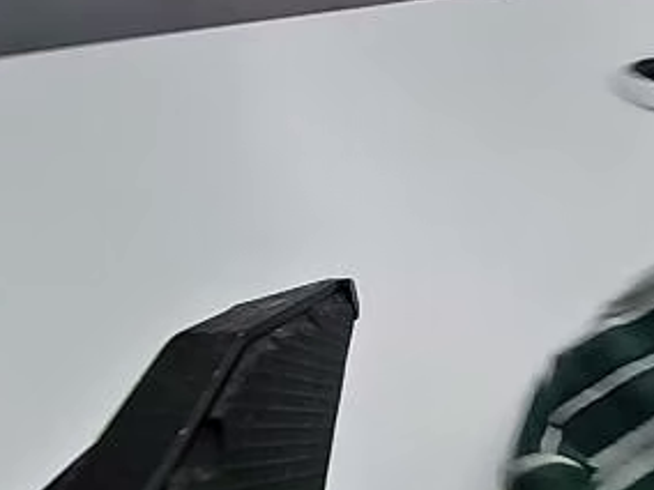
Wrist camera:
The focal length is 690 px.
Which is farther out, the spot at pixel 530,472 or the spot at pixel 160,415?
spot at pixel 530,472
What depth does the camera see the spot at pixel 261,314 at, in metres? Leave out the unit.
0.084
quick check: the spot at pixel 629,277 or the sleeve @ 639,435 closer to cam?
sleeve @ 639,435
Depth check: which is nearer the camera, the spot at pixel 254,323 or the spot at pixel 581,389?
spot at pixel 254,323
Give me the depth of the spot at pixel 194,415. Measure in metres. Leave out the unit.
0.065
